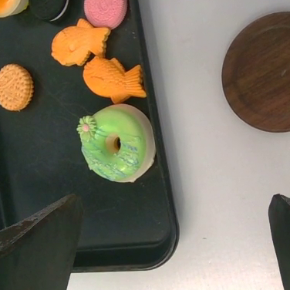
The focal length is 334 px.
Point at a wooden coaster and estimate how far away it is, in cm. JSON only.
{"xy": [284, 70], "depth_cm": 24.7}
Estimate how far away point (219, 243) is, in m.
0.284
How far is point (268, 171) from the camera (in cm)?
26.3
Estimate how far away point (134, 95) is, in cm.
29.4
